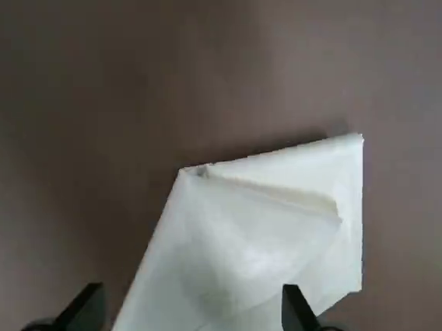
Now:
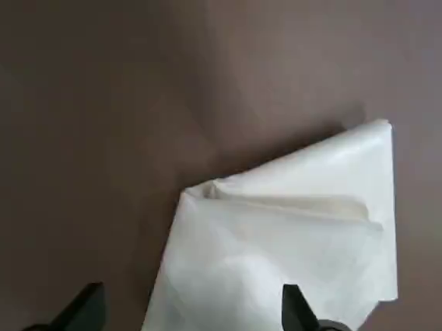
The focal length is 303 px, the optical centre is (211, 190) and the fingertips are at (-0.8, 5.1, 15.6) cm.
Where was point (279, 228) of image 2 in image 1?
[258, 209]
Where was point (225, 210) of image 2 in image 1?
[214, 188]
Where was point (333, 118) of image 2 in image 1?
[317, 126]
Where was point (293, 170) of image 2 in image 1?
[276, 164]
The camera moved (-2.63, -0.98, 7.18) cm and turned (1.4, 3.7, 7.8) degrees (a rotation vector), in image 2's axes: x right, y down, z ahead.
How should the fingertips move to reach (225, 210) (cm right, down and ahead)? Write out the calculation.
Same point in image 1: (214, 188)
Lens distortion: small
Corrected for the turn = (214, 188) rotated by (-1.4, -3.7, -7.8) degrees = (195, 196)
Parallax in x = 195 - 225 = -30 px
Pixels from centre = 195 - 211 = -16 px
Depth = (focal length * move right - pixels from centre * move ahead) / parallax = (303 * (-2.63) - (-16) * 7.18) / (-30) = (-796.89 - (-114.88)) / (-30) = -682.01 / (-30) = 22.7 cm
Right of the camera = (x - centre x) * depth / focal length = (225 - 211) * 22.7 / 303 = 1.0 cm
Down from the camera = (y - centre y) * depth / focal length = (210 - 190) * 22.7 / 303 = 1.5 cm
Offset = (right, down, depth) - fingertips = (1.0, 1.5, 22.7) - (-0.8, 5.1, 15.6) = (1.8, -3.6, 7.1) cm
Between the fingers? no
